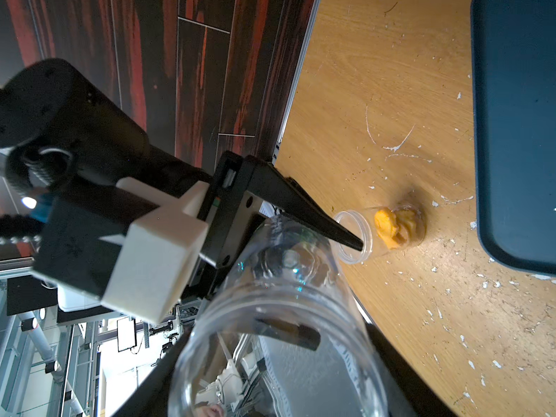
Please report the left/right offset of the blue tray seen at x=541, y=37 from the gripper. [cm] Roughly is fine. Just the number. Count right as positive.
Answer:
26
Along the approach direction, how far must the gripper still advance to reach the blue tray? [cm] Roughly is fine. Just the number.
Answer:
21
